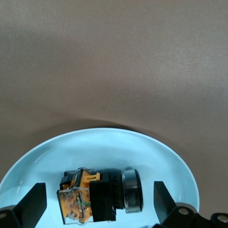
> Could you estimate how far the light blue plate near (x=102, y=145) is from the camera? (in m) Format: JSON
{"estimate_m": 0.160}
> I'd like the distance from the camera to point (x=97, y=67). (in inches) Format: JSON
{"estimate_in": 5.7}
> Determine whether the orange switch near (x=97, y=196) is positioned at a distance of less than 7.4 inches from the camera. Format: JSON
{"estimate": true}
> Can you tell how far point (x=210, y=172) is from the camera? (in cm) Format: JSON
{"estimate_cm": 18.4}
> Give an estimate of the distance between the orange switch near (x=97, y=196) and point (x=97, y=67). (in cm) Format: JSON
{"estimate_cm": 10.1}
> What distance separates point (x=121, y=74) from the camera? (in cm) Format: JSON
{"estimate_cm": 14.8}
